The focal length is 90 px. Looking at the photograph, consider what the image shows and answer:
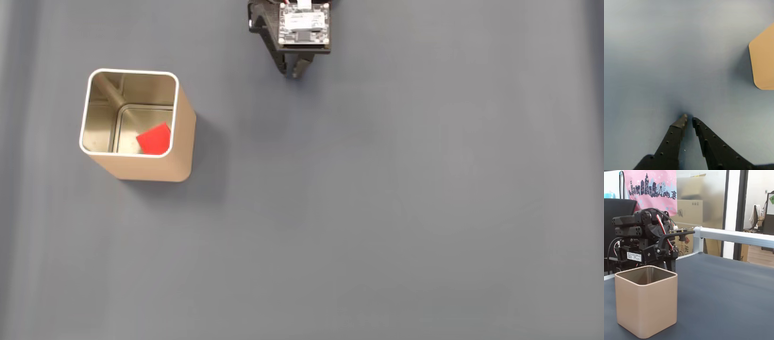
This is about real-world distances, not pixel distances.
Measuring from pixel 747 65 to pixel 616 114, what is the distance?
0.682 ft

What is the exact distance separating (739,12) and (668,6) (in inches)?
4.50

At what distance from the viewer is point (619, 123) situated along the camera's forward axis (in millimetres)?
112

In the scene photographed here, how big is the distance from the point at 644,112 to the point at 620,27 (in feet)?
0.458

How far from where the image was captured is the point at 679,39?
0.134m

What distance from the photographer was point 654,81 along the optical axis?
12.4 centimetres

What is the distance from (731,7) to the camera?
14.9cm

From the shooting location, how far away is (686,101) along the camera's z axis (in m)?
0.129

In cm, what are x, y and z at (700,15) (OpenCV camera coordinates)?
(1.8, -11.0, 14.2)

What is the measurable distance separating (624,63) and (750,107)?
199 millimetres

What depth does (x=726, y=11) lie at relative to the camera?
0.485 feet

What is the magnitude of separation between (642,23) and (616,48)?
5.7 cm

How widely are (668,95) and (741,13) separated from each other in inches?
6.83

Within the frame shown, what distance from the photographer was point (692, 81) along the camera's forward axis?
13.2cm

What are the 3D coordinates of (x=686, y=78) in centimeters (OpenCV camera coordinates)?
(-0.4, -1.0, 13.1)

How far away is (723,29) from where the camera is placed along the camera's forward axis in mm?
145

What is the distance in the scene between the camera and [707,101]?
5.26 inches

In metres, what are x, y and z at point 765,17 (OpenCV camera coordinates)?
(0.122, -0.110, 0.157)
